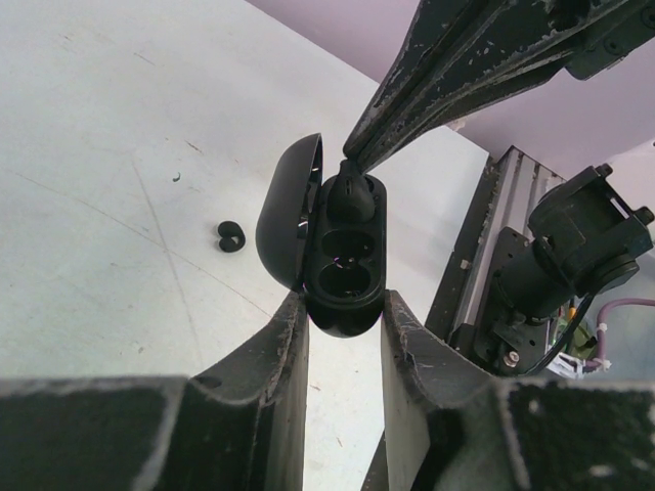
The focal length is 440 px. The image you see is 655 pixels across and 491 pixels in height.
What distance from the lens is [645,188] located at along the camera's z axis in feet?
1.015

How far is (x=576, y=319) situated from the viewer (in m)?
0.389

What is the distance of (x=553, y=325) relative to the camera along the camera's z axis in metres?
0.429

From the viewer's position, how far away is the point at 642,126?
1.859 ft

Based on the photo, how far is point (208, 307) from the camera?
32.4 cm

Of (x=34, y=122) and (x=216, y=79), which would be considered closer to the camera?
(x=34, y=122)

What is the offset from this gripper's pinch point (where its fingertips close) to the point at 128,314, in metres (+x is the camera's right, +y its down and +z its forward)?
(-0.140, 0.028, 0.152)

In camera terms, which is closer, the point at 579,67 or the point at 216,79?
the point at 579,67

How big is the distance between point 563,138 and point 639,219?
0.364m

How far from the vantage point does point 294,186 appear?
0.430 feet

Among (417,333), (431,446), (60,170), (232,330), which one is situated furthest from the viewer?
(60,170)

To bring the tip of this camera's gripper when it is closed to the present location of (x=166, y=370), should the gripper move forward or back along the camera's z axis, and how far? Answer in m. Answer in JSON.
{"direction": "forward", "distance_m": 0.137}

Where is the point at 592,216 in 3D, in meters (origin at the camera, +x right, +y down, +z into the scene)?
(0.206, -0.023, 0.327)

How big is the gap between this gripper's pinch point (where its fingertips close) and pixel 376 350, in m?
0.214

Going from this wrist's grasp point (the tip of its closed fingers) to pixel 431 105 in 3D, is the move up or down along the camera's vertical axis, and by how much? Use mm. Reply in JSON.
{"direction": "up", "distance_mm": 58}

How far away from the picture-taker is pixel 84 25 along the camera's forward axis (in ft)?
1.586

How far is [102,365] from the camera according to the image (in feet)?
0.904

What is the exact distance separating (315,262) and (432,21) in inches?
2.86

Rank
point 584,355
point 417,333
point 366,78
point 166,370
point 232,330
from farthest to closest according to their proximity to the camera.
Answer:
point 366,78 > point 584,355 > point 232,330 > point 166,370 > point 417,333

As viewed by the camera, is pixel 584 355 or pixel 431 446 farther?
pixel 584 355

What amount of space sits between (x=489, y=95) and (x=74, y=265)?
28.6cm

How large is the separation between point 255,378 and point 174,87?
0.459 meters

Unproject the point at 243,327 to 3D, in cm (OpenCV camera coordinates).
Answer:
(-6.1, 6.0, 32.3)

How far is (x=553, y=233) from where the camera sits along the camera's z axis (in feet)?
1.141

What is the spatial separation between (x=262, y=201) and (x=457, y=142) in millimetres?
338

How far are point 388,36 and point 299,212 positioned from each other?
0.605 metres

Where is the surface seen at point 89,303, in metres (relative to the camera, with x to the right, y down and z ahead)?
(-0.155, 0.038, 0.297)
